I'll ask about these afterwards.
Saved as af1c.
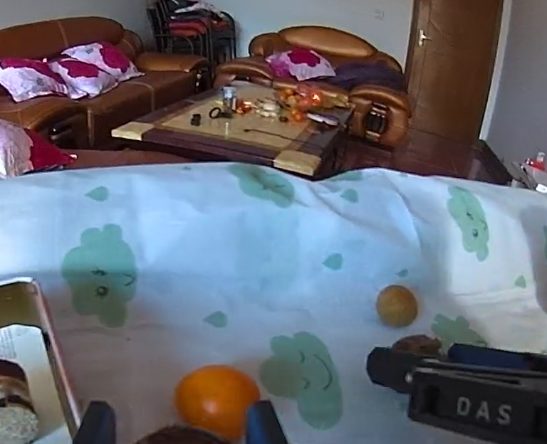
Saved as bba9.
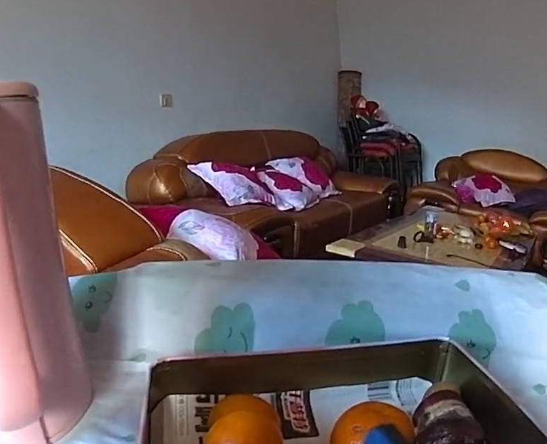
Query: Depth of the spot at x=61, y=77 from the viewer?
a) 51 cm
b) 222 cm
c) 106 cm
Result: b
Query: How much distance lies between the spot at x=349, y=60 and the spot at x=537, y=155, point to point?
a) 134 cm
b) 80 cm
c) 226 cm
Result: c
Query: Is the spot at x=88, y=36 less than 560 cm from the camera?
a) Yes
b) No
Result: a
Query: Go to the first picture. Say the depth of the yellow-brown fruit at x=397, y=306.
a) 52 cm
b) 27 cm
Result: b
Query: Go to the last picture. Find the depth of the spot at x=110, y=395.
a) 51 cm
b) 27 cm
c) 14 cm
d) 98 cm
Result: b
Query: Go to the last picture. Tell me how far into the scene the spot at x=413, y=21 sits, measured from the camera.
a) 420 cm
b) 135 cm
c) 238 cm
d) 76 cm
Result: a
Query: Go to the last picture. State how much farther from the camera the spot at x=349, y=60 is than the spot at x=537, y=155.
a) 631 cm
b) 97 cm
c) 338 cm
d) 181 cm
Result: b
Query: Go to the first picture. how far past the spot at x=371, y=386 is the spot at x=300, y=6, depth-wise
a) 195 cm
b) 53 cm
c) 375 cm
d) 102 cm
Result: c
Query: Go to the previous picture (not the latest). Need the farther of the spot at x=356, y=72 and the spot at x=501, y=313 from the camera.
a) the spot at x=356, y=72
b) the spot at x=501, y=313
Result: a
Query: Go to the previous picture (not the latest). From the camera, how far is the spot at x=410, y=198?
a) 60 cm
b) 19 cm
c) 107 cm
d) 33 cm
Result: d
